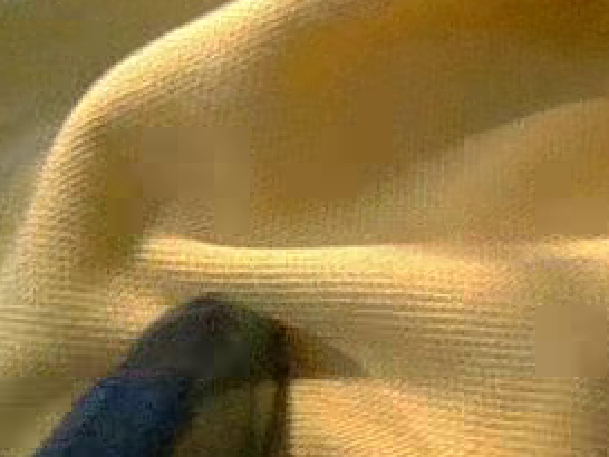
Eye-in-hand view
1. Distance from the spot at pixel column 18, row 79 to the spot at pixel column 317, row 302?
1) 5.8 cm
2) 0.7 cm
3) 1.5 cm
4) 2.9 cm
1
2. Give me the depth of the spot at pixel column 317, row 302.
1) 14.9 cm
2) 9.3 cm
2
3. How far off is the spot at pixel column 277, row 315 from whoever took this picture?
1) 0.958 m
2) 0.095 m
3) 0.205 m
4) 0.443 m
2
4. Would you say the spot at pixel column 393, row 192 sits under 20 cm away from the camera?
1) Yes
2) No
1
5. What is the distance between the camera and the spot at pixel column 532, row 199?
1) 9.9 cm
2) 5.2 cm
1
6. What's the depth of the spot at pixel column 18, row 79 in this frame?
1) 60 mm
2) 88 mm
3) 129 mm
3
